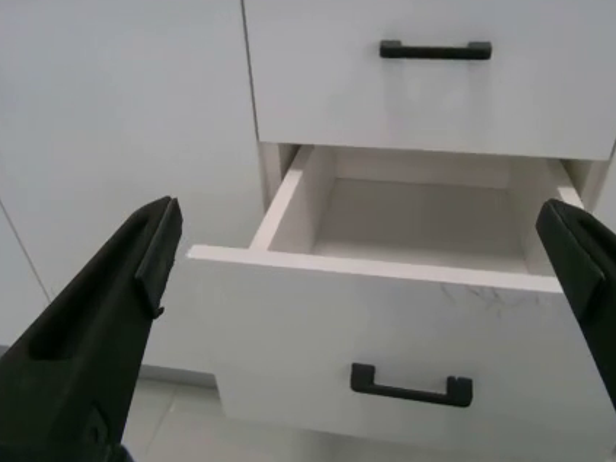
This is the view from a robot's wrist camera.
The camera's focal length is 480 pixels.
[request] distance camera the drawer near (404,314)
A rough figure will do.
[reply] 0.36 meters from the camera.
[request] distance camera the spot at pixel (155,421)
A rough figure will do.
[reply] 0.84 meters from the camera.
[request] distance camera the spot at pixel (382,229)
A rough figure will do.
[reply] 0.68 meters from the camera.
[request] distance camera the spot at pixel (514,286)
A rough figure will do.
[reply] 0.33 meters from the camera.
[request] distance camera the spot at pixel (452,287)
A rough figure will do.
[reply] 0.34 meters from the camera.
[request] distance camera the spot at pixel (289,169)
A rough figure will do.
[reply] 0.56 meters from the camera.
